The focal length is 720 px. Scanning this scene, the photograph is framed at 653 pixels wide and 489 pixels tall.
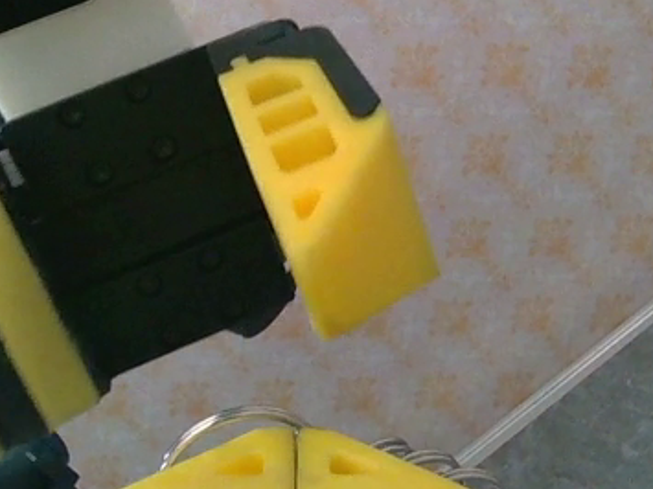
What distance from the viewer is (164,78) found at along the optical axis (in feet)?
0.537

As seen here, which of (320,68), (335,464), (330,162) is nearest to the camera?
(335,464)

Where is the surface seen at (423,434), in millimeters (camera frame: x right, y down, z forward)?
(114, 223, 867)

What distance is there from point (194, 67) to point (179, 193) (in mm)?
30

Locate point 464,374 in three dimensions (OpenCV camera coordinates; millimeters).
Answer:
(158, 148, 848)

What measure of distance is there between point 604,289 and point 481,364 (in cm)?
16.4

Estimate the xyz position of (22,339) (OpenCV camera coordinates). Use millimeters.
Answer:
(-49, 15, 116)

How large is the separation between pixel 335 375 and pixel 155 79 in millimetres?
695

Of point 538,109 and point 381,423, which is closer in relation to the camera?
point 538,109

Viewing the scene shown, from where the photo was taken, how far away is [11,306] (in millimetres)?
120

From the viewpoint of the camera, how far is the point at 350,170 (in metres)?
0.116

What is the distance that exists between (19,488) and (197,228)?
33.9cm

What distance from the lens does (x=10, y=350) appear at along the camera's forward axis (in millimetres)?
107

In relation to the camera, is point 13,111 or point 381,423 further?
point 381,423

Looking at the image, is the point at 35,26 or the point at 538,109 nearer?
the point at 35,26

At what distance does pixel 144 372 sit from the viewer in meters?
0.807

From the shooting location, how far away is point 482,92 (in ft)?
2.458

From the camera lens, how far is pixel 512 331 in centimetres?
83.8

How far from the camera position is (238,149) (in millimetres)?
170

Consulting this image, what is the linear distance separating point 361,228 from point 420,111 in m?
0.655

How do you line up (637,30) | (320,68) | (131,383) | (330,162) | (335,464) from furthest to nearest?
1. (131,383)
2. (637,30)
3. (320,68)
4. (330,162)
5. (335,464)

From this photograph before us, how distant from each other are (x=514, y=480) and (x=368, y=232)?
2.176 ft

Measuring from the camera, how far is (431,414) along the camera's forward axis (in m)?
0.860
